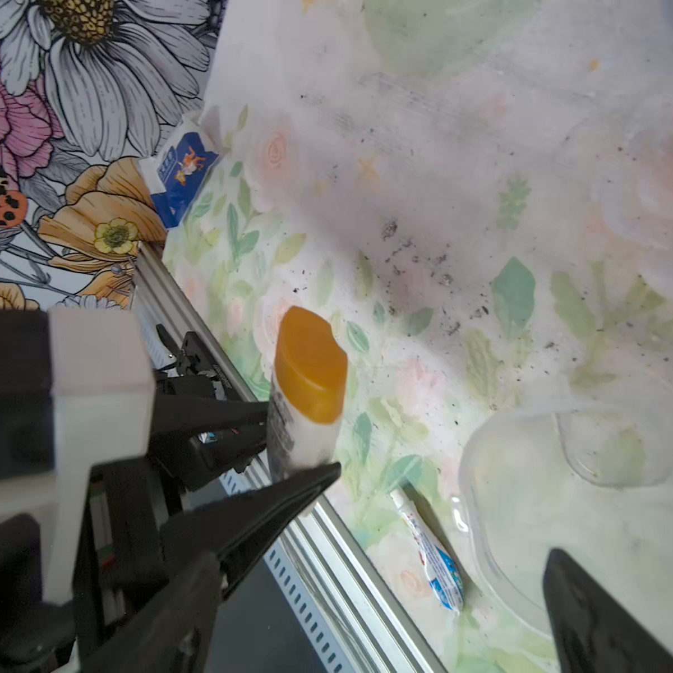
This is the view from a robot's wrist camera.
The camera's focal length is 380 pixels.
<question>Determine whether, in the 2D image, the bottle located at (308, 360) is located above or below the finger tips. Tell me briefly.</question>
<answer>In the 2D image, the bottle located at (308, 360) is above the finger tips.</answer>
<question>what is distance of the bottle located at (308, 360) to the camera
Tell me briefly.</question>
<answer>Estimated at 15cm.</answer>
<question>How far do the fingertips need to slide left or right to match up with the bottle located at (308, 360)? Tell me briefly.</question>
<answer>I'd say 3cm left.</answer>
